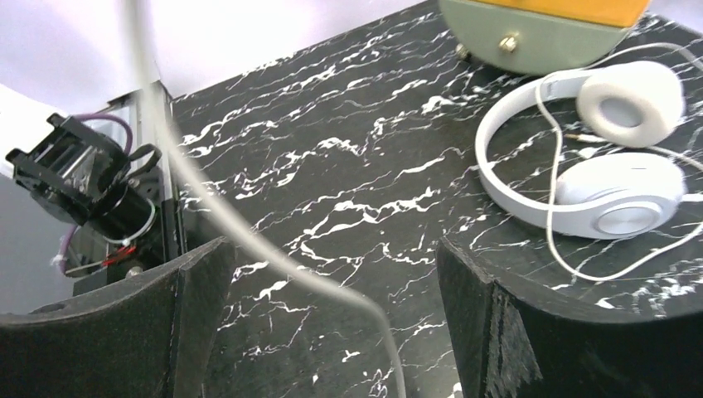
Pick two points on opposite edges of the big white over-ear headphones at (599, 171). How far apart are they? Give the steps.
Real span: about 19.6 cm
Opposite edges: (492, 199), (673, 152)
Apparent span = sqrt((673 - 492)^2 + (199 - 152)^2) = 187 px
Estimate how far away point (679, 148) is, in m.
0.37
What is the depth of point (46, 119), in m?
0.33
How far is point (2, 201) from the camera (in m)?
0.53
